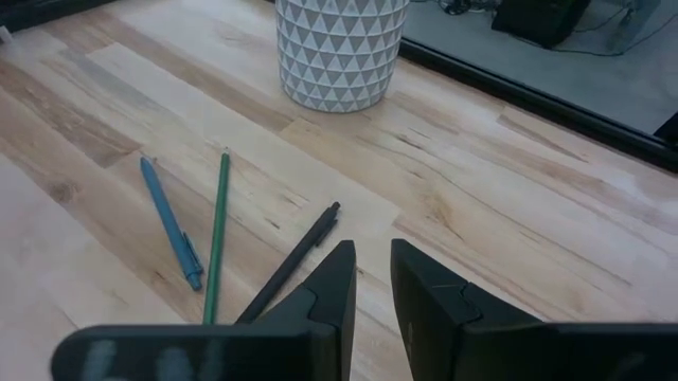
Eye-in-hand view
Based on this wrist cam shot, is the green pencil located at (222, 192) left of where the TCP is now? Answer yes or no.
Yes.
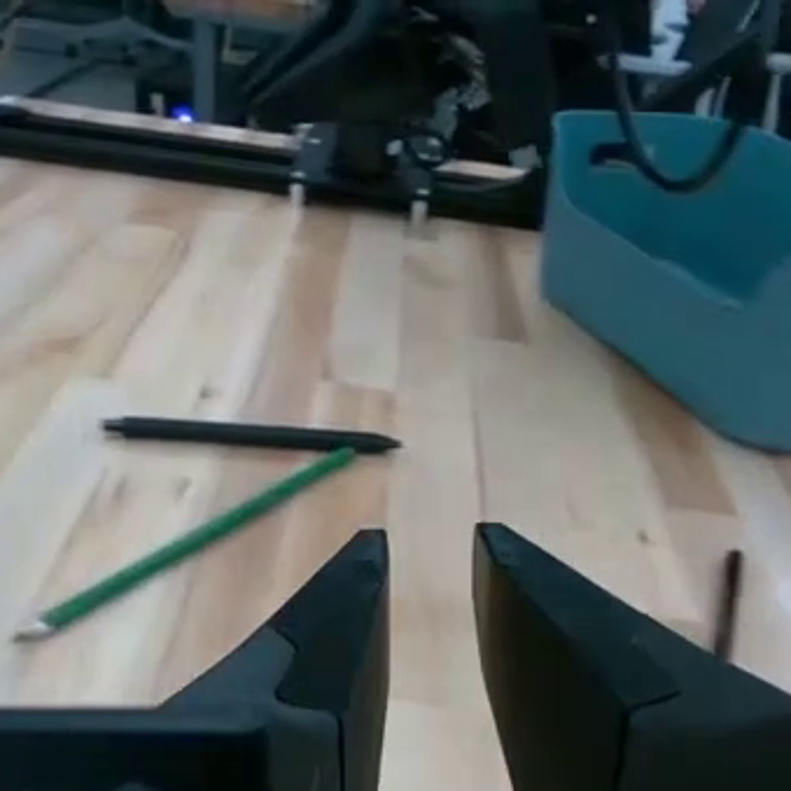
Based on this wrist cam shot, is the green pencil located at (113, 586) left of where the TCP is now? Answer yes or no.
Yes.
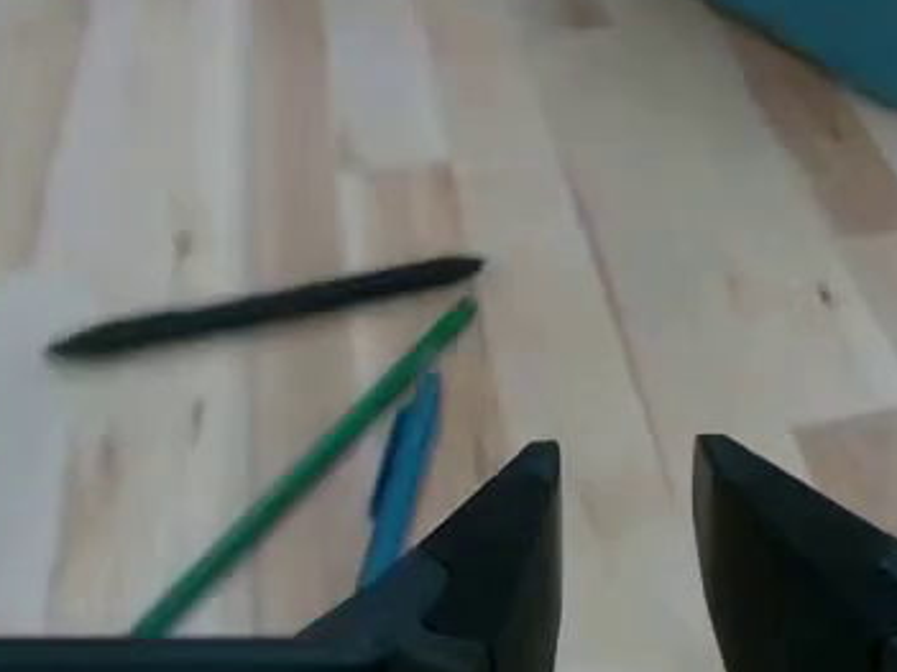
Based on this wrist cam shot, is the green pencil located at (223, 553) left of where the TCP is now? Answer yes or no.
Yes.
